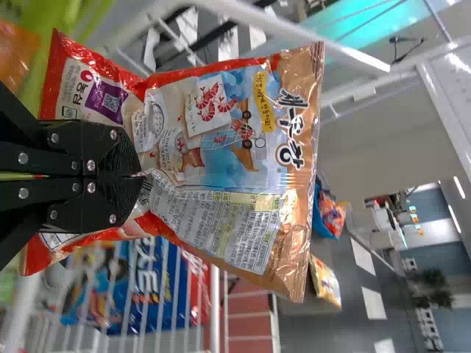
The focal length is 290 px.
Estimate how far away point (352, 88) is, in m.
0.43
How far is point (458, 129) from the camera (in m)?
0.33
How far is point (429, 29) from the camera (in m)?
1.47
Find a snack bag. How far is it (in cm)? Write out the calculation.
Location: (131, 272)
Opposite edges: (68, 288), (208, 282)
Span in pixels = √((208 − 68)² + (288 − 282)²) = 140 px
Actual span ≈ 19.1 cm
Depth = focal length × actual span ÷ span in pixels = 290 × 19.1 ÷ 140 = 39.6 cm
